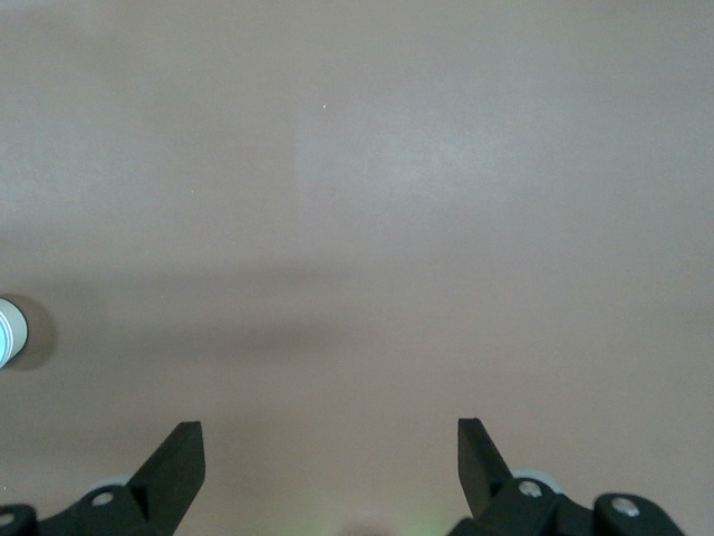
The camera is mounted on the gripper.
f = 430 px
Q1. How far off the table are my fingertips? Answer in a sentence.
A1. The drop is 49.1 centimetres.

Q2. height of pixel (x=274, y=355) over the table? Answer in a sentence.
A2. Its height is 0.0 centimetres.

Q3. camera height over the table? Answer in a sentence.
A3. The camera is at 64.5 centimetres.

